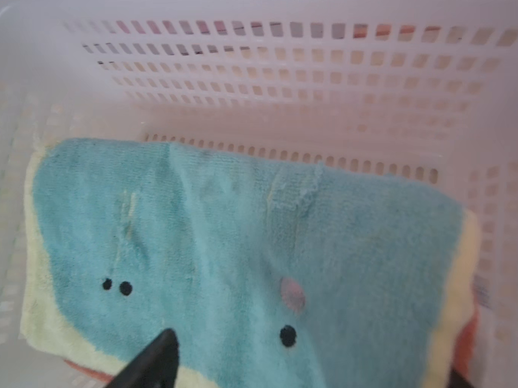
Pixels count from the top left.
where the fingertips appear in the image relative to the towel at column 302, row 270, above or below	below
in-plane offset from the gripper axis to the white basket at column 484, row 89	right: 0.106m; up: 0.075m
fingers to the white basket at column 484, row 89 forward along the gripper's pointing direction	0.080m
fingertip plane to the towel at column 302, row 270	0.024m
